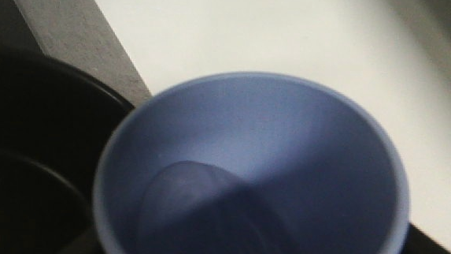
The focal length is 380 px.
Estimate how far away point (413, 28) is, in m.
0.298
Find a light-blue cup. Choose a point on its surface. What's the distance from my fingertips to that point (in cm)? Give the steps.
Where the fingertips would meet: pixel (254, 230), depth ≈ 11.7 cm
Light-blue cup: pixel (252, 193), depth ≈ 14.3 cm
Forward = object depth - fingertip depth = 14.3 - 11.7 = 2.6 cm
Right of the fingertips ≈ -0.1 cm
Down from the fingertips ≈ -0.7 cm
Total distance = √(forward² + right² + down²) = √(2.6² + (-0.1)² + (-0.7)²) = 2.7 cm
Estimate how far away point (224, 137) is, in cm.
12.6
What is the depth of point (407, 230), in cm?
9.3
